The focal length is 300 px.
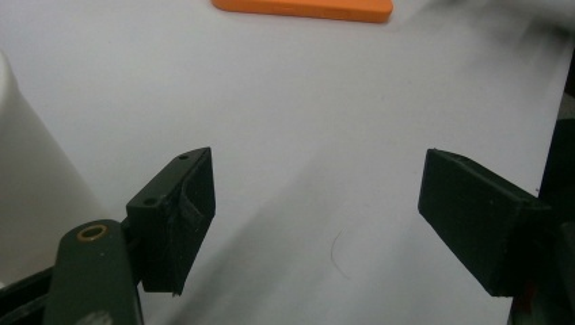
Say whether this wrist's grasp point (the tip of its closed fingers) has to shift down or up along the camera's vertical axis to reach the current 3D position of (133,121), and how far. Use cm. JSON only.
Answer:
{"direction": "up", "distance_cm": 2.5}

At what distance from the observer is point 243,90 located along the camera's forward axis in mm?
188

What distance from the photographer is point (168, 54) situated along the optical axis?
0.194m

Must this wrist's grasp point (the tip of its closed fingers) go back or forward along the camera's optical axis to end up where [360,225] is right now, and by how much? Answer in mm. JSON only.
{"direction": "forward", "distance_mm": 40}

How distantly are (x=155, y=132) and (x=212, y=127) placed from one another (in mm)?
30

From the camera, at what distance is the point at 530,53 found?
0.881ft

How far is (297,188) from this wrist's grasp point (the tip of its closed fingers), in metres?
0.047

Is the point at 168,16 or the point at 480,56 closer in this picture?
the point at 168,16

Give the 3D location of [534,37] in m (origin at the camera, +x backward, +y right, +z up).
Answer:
(-0.285, 0.242, 0.123)

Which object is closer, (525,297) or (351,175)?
(525,297)

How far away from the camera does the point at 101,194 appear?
0.451 feet

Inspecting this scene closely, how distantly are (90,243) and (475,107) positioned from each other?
9.63 inches

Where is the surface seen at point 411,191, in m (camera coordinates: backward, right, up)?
(-0.168, 0.071, -0.017)

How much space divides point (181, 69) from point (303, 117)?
84 millimetres

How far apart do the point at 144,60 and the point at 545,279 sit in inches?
8.37

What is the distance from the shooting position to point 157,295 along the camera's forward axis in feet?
0.392

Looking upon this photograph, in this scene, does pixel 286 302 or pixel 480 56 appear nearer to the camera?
pixel 286 302

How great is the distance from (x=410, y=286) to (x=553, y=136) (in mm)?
194

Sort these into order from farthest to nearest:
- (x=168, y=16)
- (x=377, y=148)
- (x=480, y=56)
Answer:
(x=480, y=56), (x=168, y=16), (x=377, y=148)

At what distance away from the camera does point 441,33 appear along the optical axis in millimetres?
265

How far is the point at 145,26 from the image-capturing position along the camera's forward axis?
0.205 m

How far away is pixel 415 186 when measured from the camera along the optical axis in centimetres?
17.1

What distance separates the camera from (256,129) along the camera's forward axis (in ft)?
0.569

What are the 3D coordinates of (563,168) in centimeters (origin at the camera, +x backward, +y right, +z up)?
(-21.6, 20.4, -0.5)

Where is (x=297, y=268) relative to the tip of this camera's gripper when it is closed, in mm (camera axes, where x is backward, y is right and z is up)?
(-24, -5, -47)

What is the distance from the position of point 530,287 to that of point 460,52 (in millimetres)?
243

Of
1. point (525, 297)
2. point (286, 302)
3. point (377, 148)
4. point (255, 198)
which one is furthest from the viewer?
point (377, 148)
